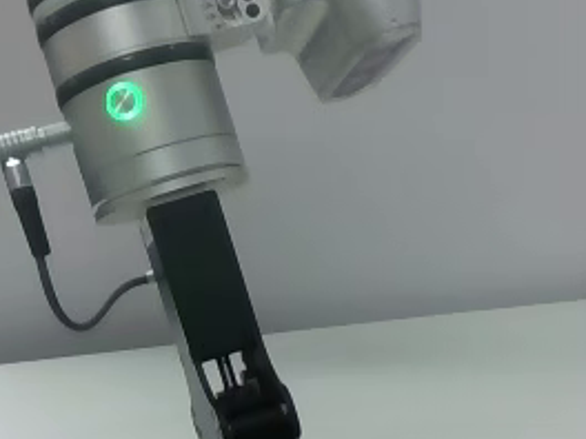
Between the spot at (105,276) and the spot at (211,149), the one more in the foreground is the spot at (211,149).
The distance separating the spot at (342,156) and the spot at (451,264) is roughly 99mm.
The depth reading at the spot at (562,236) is 841mm.
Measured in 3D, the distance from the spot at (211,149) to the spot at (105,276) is 375mm.
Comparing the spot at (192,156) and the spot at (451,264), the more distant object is the spot at (451,264).
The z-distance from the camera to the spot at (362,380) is 710mm.
